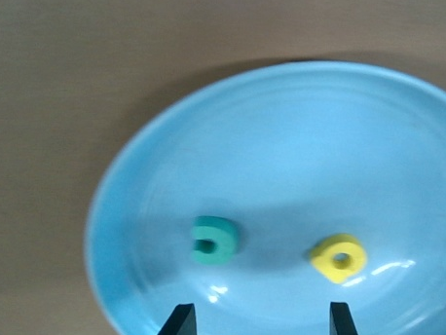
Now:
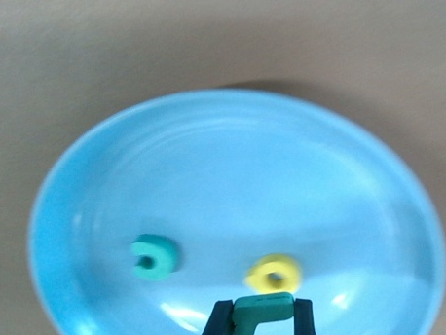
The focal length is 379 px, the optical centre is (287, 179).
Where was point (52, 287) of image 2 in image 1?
[108, 276]
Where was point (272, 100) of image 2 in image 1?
[367, 73]
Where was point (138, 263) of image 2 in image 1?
[197, 247]
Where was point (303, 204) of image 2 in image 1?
[377, 182]
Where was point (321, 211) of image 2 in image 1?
[395, 189]
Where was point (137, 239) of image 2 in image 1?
[198, 222]
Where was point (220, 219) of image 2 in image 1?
[288, 199]
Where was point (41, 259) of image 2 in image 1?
[98, 246]
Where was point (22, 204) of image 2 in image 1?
[69, 186]
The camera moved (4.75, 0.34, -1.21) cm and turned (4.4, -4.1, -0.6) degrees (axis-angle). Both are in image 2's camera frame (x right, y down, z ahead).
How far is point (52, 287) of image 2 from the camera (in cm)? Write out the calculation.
Match in image 1: (108, 276)
Lens distortion: small
Without the rotation = (108, 276) rotated by (-4.4, 4.1, 0.6) degrees = (135, 302)
Disparity in x = 135 - 52 = 83 px
Pixels from centre = 135 - 287 = -152 px
Depth = (focal length * move right - pixels from centre * move ahead) / disparity = (379 * 4.75 - (-152) * (-1.21)) / 83 = (1800.25 - 183.92) / 83 = 1616.33 / 83 = 19.5 cm
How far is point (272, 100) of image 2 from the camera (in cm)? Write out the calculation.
Match in image 1: (367, 73)
Lens distortion: small
Without the rotation = (367, 73) rotated by (-4.4, 4.1, 0.6) degrees = (395, 103)
Disparity in x = 395 - 272 = 123 px
Pixels from centre = 395 - 287 = 108 px
Depth = (focal length * move right - pixels from centre * move ahead) / disparity = (379 * 4.75 - 108 * (-1.21)) / 123 = (1800.25 - (-130.68)) / 123 = 1930.93 / 123 = 15.7 cm
